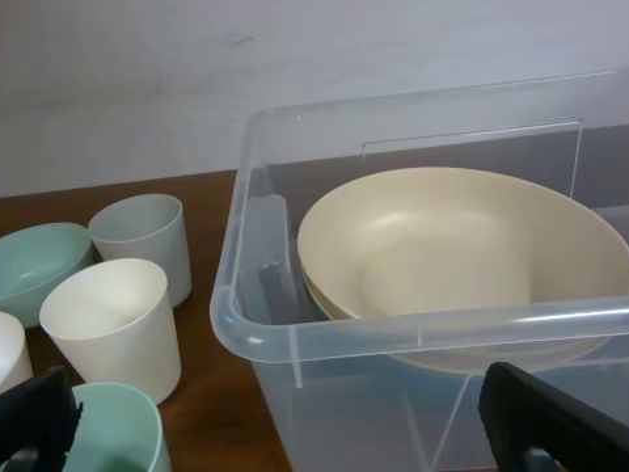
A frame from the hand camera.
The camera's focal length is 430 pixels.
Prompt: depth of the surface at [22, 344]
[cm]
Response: 27.6 centimetres

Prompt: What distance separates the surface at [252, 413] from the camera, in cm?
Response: 27.7 centimetres

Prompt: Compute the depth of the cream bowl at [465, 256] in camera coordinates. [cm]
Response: 34.8 centimetres

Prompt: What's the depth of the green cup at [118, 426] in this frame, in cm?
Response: 22.8 centimetres

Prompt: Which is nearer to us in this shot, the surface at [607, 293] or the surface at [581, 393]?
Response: The surface at [581, 393]

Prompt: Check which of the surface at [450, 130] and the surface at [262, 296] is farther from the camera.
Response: The surface at [450, 130]

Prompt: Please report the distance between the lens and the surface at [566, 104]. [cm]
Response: 37.6 centimetres

